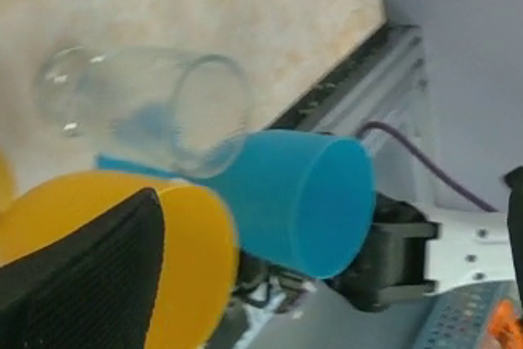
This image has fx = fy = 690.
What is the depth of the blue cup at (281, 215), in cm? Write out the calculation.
Real span ≈ 7.6 cm
Edges: (276, 263), (292, 130)
Span in pixels = √((292 − 276)² + (263 − 130)²) = 134 px
Depth = focal length × real span / span in pixels = 690 × 7.6 / 134 = 39.1 cm
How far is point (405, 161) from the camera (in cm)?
84.5
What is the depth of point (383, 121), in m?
0.779
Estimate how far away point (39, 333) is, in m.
0.085
